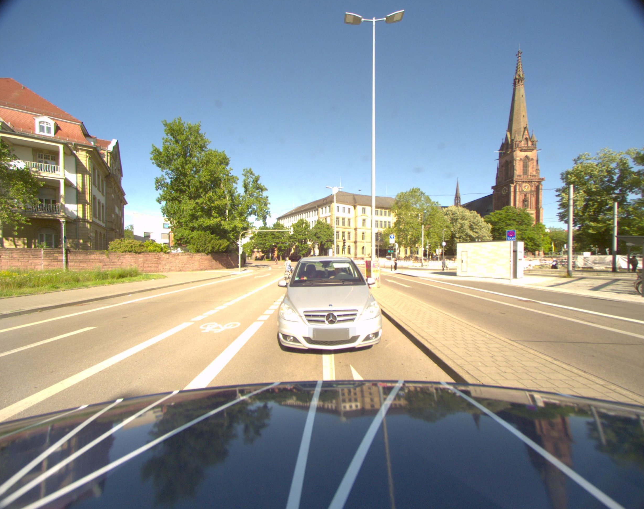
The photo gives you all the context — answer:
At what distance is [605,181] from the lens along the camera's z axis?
44212mm

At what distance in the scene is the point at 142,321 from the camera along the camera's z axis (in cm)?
683

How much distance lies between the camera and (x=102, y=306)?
9318 mm

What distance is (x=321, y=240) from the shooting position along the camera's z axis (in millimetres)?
67068

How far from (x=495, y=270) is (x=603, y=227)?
3818 centimetres

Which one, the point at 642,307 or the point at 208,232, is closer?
the point at 642,307

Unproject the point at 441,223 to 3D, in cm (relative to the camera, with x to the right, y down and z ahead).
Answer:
(3077, -788, 6183)

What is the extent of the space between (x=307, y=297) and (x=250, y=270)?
30209 mm

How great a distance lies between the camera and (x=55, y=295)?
1071 centimetres

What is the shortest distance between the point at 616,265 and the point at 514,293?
33.0 m

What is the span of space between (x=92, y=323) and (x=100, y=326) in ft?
2.48

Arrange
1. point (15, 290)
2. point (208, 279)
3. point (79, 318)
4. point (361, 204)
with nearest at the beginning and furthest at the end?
1. point (79, 318)
2. point (15, 290)
3. point (208, 279)
4. point (361, 204)

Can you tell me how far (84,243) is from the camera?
2960 cm

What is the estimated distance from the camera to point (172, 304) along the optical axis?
9476 mm

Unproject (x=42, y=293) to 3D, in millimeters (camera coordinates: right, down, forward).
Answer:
(-12619, 1762, 10703)

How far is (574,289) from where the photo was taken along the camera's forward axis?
503 inches

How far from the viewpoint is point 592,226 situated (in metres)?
41.8

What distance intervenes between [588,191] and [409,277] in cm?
4587

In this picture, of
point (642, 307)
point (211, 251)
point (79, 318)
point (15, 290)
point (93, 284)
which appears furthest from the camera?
point (211, 251)

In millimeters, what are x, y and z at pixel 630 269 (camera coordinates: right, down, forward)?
(30410, 1467, 23758)

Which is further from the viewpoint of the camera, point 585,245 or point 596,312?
point 585,245

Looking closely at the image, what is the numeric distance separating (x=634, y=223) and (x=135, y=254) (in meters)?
65.3
